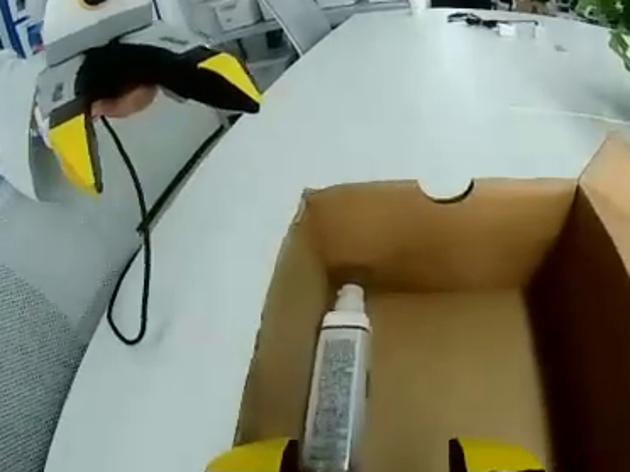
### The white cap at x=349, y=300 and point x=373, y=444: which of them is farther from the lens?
white cap at x=349, y=300

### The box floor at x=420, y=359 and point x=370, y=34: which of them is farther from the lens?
point x=370, y=34

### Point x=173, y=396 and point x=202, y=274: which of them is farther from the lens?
point x=202, y=274

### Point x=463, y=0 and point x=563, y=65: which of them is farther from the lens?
point x=463, y=0

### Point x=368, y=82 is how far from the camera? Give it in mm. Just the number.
561

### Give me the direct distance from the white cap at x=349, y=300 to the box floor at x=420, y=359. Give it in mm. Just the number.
55

